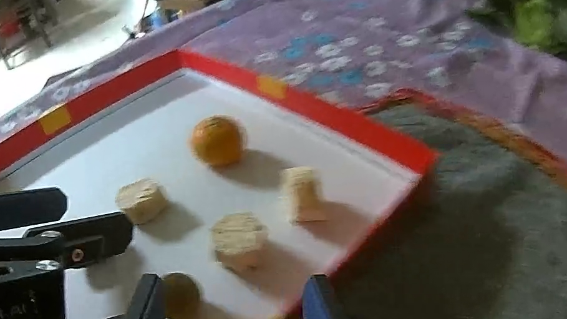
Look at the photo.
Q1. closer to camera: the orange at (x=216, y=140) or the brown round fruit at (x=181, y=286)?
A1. the brown round fruit

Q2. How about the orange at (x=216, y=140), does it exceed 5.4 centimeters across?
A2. nope

